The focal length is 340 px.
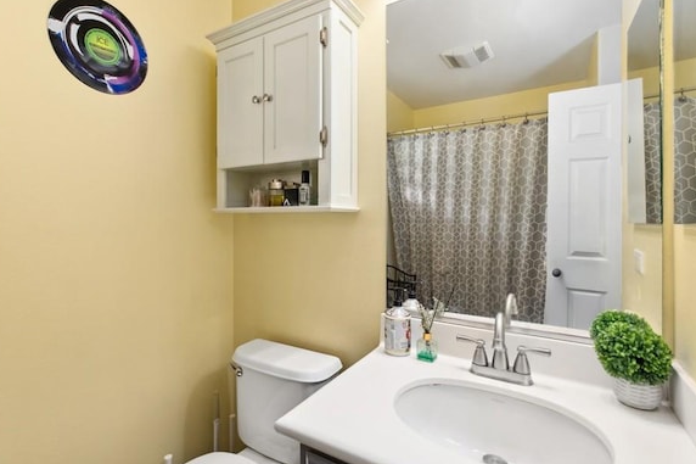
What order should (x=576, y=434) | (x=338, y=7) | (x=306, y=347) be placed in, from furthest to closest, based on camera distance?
(x=306, y=347) → (x=338, y=7) → (x=576, y=434)

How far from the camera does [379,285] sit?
124 centimetres

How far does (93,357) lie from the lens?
43.3 inches

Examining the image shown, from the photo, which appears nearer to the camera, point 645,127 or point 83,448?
point 645,127

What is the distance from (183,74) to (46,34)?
1.47 ft

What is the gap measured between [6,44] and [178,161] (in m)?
0.57

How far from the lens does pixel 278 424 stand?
73cm

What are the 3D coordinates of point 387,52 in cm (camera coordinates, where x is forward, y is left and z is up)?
(120, -14, 64)

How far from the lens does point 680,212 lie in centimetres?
79

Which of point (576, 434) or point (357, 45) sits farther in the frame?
point (357, 45)

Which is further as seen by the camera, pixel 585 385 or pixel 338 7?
pixel 338 7

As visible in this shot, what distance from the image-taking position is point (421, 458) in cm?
63

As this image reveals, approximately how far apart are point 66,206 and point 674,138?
1.66 m

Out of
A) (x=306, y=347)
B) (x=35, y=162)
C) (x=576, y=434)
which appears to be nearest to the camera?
(x=576, y=434)

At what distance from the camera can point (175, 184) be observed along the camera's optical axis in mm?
1335

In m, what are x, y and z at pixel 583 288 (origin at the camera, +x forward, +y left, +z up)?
(0.97, -0.65, -0.15)

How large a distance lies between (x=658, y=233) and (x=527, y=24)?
0.68m

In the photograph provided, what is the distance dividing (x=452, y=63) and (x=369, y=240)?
2.14 feet

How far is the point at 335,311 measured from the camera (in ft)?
4.37

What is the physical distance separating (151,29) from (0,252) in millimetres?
918

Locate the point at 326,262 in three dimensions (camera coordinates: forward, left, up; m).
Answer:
(1.34, 0.09, -0.12)

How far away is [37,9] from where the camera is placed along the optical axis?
3.08 ft

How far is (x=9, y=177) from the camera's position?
91 centimetres
